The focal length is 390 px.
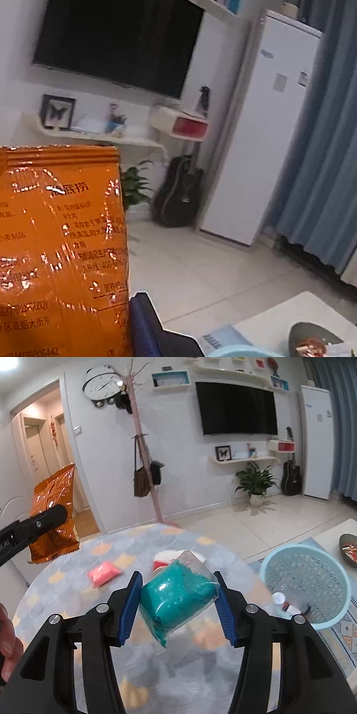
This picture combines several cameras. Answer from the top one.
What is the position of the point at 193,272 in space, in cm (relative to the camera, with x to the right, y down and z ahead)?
(10.8, 56.0, 230.3)

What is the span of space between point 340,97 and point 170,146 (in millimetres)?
1442

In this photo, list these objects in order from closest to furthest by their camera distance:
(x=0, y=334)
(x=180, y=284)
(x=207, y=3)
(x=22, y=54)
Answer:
(x=0, y=334) < (x=22, y=54) < (x=180, y=284) < (x=207, y=3)

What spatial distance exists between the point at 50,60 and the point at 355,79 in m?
2.235

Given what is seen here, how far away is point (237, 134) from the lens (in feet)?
8.983

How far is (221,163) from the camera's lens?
280.1 centimetres

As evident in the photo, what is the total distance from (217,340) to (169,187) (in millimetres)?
1790

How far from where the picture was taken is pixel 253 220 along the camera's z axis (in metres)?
2.905

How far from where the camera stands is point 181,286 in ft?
6.828

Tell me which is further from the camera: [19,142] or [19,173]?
[19,142]

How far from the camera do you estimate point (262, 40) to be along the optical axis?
2.591 m

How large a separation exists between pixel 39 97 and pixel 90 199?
1851 mm

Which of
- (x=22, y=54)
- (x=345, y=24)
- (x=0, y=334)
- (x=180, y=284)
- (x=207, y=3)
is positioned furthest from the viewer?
(x=345, y=24)

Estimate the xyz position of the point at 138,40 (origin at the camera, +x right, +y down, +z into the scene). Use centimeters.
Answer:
(-19.1, -76.1, 204.3)

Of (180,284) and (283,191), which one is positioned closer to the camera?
(180,284)

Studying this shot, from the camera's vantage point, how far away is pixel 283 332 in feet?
3.884

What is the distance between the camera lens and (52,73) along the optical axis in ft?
5.901

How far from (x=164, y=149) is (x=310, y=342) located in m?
1.654

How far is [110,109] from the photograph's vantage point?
7.108ft

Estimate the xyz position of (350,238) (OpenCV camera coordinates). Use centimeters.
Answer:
(134.2, 40.8, 271.1)

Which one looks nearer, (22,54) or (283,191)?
(22,54)

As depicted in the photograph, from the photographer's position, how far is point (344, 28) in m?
2.743

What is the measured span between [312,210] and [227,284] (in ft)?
3.496
